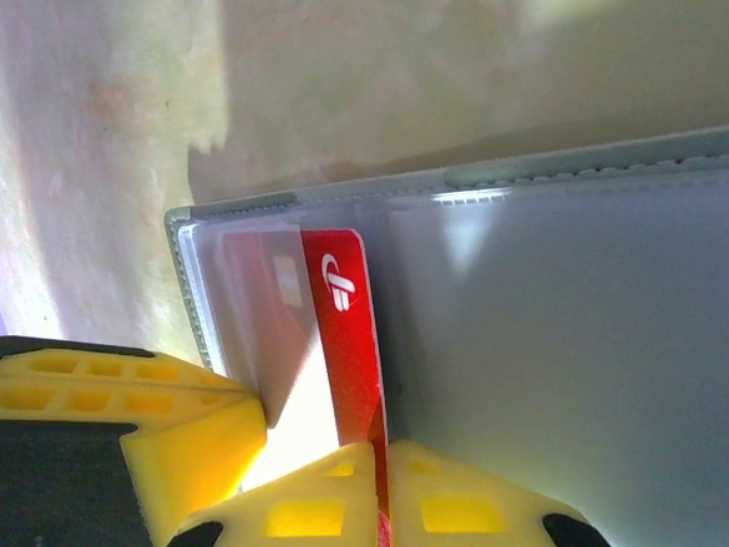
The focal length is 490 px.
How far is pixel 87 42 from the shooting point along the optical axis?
0.545 feet

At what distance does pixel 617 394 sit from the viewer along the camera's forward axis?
0.225ft

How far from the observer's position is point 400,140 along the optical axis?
8.7 cm

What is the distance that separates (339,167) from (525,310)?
48 mm

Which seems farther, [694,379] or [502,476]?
[502,476]

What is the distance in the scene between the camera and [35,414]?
0.098 m

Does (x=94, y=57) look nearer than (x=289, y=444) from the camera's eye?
No

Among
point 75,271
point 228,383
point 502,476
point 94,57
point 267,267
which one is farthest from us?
point 75,271

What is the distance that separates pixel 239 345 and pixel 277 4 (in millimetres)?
84

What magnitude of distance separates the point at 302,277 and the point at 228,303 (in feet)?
0.131

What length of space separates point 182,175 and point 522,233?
111mm

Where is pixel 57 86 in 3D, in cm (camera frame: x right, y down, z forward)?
(-12.4, -7.6, 19.7)

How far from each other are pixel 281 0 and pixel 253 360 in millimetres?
85

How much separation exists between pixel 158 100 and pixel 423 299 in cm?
10.6

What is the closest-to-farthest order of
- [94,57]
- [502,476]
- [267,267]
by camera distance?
[502,476], [267,267], [94,57]

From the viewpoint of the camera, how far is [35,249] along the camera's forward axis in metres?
0.300

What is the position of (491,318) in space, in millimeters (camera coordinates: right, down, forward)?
(21, 7, 79)

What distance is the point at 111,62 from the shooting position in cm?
15.8

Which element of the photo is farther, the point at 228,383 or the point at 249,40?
the point at 228,383

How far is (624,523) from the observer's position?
0.074 meters

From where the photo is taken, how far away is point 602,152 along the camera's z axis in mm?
64

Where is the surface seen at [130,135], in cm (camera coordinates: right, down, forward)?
(-7.9, -4.7, 16.4)

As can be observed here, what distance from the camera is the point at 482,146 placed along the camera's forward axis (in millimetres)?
77
